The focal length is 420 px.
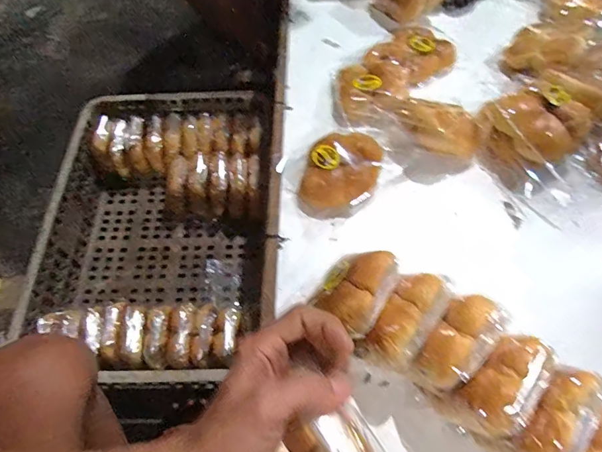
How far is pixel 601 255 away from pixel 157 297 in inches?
29.55

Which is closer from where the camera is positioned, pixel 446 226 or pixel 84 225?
pixel 446 226

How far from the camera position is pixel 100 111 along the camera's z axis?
88.2cm

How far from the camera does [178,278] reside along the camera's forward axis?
86.4cm

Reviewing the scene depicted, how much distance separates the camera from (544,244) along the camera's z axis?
0.57m

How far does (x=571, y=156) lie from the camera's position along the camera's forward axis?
1.983 ft

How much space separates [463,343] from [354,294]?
0.362ft

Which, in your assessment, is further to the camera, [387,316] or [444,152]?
[444,152]

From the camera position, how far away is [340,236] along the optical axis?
572 mm

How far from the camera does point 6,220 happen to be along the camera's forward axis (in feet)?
2.72

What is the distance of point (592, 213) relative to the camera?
0.59 metres

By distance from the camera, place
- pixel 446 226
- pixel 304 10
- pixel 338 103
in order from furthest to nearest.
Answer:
pixel 304 10
pixel 338 103
pixel 446 226

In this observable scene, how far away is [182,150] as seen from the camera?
2.986ft

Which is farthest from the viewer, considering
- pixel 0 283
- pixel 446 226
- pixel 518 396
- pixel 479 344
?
pixel 0 283

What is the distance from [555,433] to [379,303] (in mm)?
176

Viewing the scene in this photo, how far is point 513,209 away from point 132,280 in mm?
717

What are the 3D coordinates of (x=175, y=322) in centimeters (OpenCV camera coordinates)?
(-21.3, 16.3, 68.8)

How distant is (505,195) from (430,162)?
11.2 cm

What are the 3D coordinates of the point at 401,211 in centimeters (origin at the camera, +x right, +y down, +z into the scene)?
(13.5, -2.0, 57.1)

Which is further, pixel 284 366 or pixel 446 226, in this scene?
pixel 446 226

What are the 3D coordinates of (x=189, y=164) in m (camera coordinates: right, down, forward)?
(-0.239, -0.131, 0.870)

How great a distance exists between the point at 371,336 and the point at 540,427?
15.7cm

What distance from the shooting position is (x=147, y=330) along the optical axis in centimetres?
67.7
